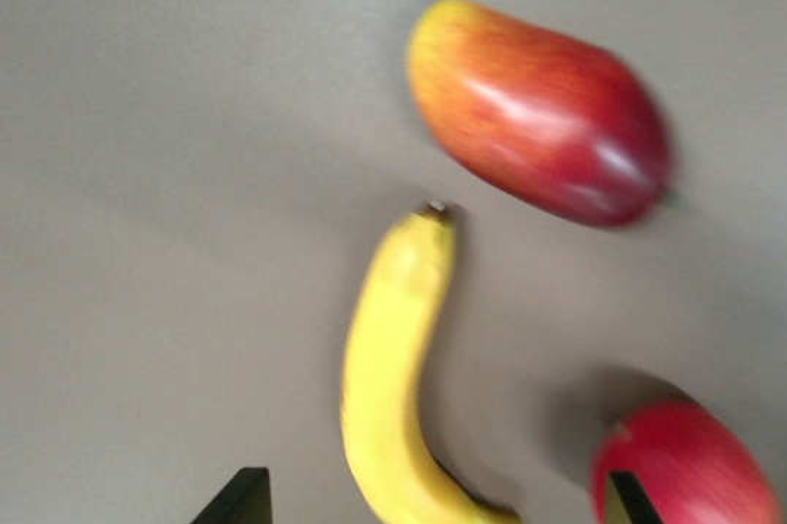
For someone facing the camera, would it be right to tell them the banana near (403, 395) is on their left compared to the mango-like fruit near (541, 114)?
no
Listing them left to right as the camera sees them, which should I name first, the banana near (403, 395) or the mango-like fruit near (541, 114)?
the banana
When handing tools across in bottom-to-top image order, which of the mango-like fruit near (541, 114) or the banana near (403, 395) passes over last?
the mango-like fruit
Which sideways error, right or left from the camera's view, does the pinkish-red fruit near (688, 482) have when the gripper is the reference?
right
